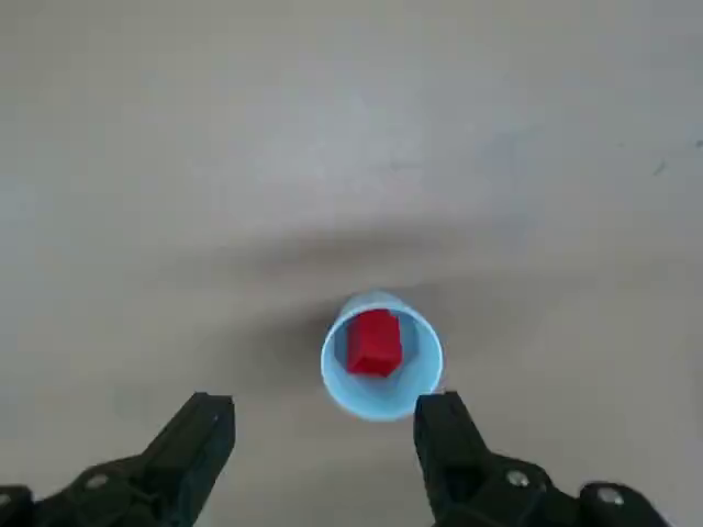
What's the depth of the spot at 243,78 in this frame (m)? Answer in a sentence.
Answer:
From the lens, the spot at 243,78 is about 0.313 meters away.
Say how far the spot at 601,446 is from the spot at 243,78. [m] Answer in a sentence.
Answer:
The spot at 243,78 lies at a distance from the spot at 601,446 of about 0.428 meters.
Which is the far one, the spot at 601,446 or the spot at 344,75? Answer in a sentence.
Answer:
Comparing how far the spot at 601,446 and the spot at 344,75 are from the camera, the farther is the spot at 601,446.
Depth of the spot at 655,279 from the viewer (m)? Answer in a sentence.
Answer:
The camera depth at the spot at 655,279 is 0.347 meters.
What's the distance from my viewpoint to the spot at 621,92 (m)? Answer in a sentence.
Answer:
The distance from the camera to the spot at 621,92 comes out to 0.321 meters.
